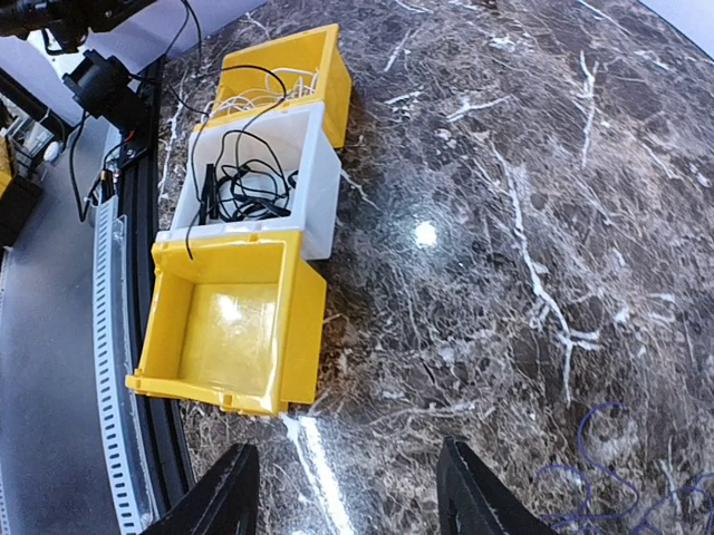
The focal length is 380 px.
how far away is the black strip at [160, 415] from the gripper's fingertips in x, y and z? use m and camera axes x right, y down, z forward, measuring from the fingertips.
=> (-0.182, 0.091, 0.231)
